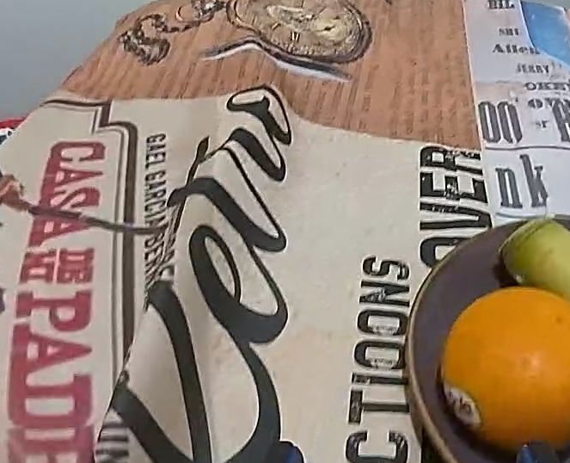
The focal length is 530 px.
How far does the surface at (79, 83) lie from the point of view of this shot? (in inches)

14.9 inches

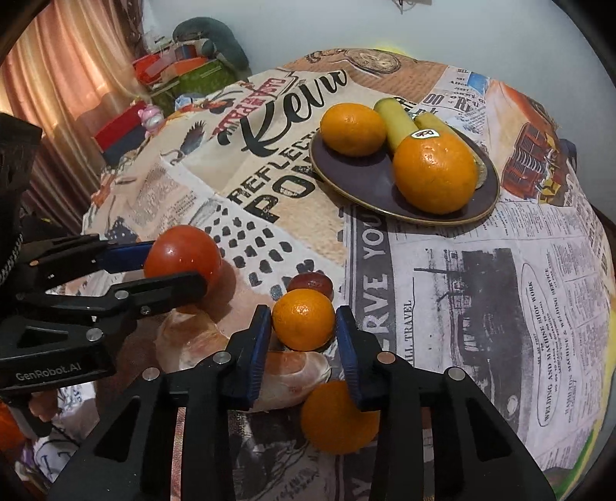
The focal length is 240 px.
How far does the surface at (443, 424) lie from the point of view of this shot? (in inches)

1.9 inches

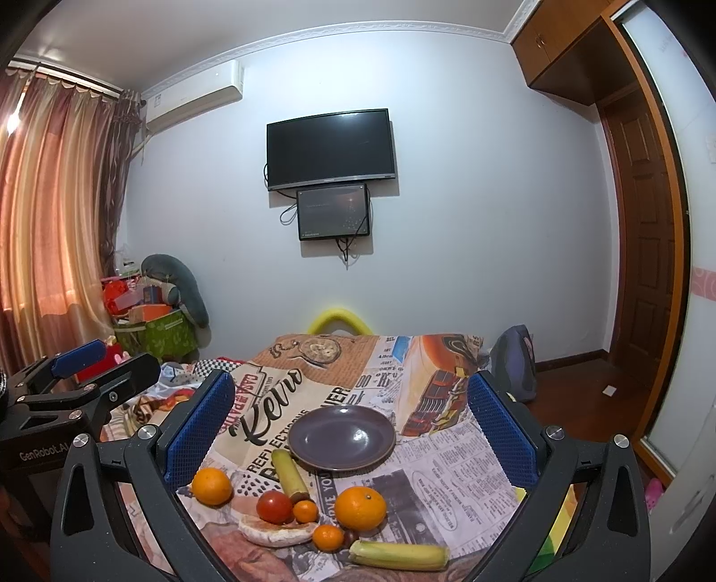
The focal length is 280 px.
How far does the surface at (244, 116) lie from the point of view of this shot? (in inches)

56.1 inches

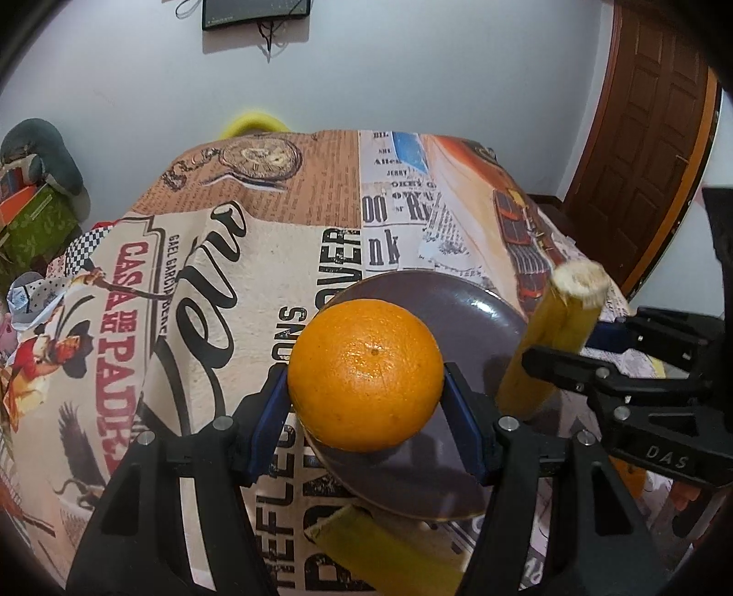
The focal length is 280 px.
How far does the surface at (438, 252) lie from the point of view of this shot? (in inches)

11.4 inches

